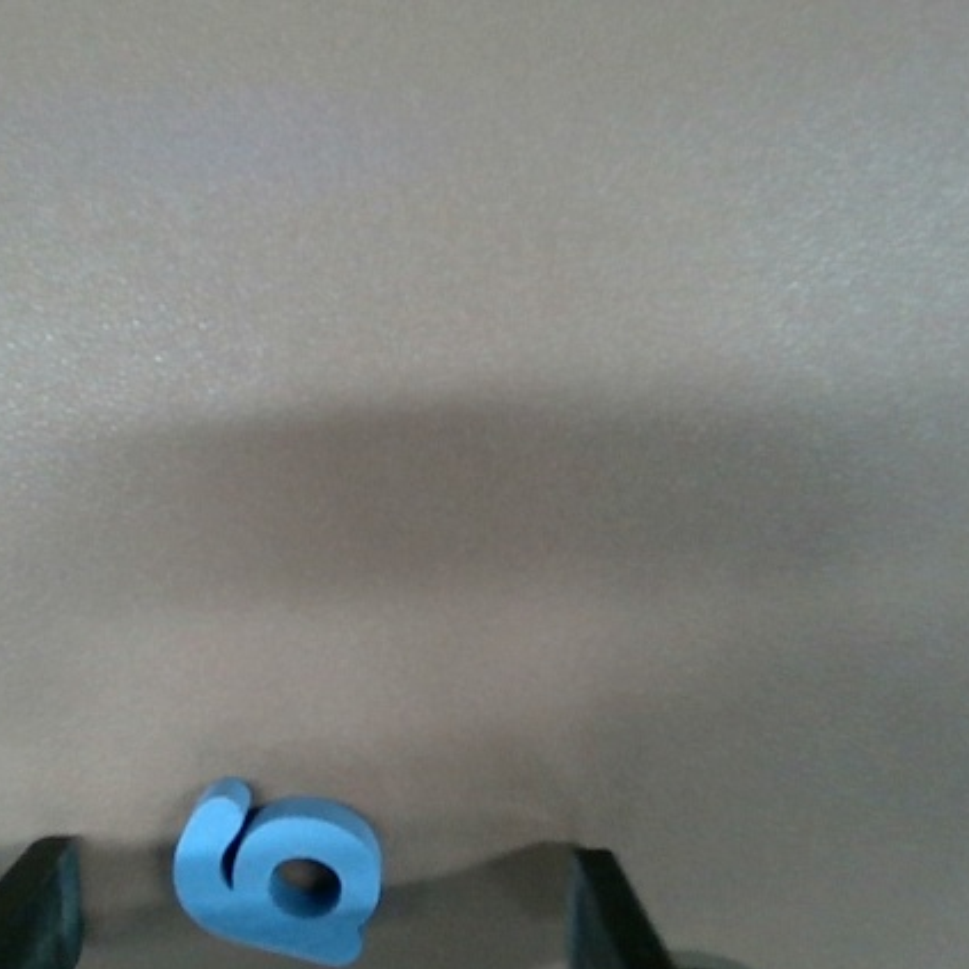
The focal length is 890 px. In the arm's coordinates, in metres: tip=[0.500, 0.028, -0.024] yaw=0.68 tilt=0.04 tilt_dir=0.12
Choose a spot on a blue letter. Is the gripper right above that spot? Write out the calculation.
Blue letter: pixel (280, 871)
Going straight down, the gripper lands at: (324, 895)
Error right in the image ≈ -0.006 m
Error up in the image ≈ 0.013 m
Image right, in the arm's axes = (cos(yaw), sin(yaw)) = (cos(0.68), sin(0.68)) = (0.778, 0.629)
Image up, in the arm's axes = (-sin(yaw), cos(yaw)) = (-0.629, 0.778)
Move = error right × image right + error up × image up = -0.006 × (0.778, 0.629) + 0.013 × (-0.629, 0.778) = (-0.013, 0.006) m
Target = tip + move = (0.500, 0.028) + (-0.013, 0.006) = (0.487, 0.034) m
Distance to move = √((-0.013)² + 0.006²) = 0.014 m
Lined up (within 0.02 m)? 0.014 < 0.02, so yes
